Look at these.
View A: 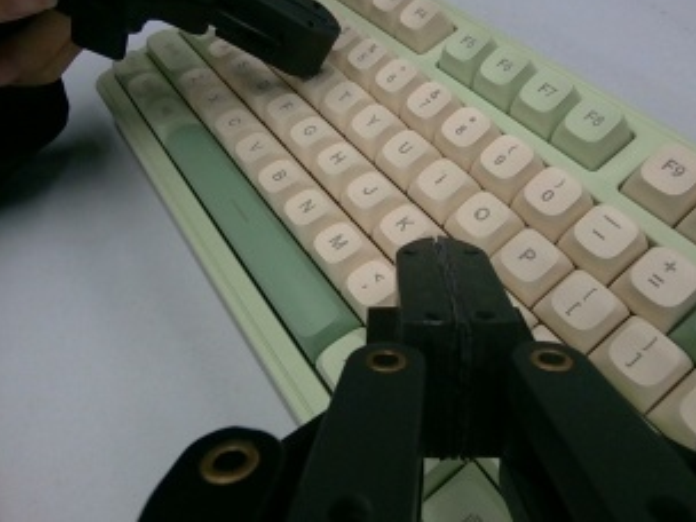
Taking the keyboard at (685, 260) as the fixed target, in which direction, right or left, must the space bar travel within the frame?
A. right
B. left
A
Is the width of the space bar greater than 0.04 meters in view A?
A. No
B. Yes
A
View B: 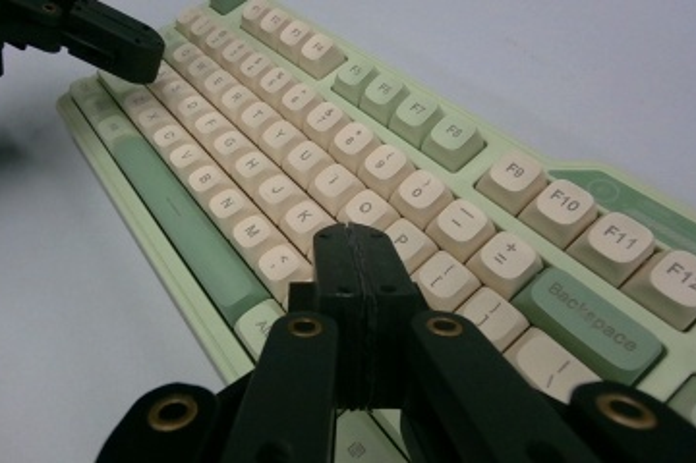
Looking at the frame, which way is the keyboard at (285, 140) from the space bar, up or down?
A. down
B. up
B
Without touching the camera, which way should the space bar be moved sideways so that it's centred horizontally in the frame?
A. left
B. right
B
